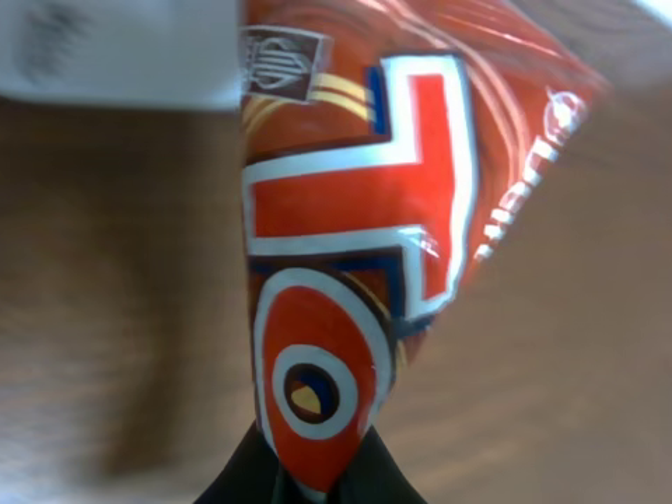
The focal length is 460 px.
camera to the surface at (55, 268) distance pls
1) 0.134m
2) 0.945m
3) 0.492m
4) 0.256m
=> 1
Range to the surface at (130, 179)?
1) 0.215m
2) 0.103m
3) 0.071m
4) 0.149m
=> 4
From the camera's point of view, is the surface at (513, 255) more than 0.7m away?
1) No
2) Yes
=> 1
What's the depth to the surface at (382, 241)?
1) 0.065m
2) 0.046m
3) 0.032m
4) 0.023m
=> 1
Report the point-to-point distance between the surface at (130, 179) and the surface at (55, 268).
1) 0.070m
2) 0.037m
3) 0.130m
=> 2
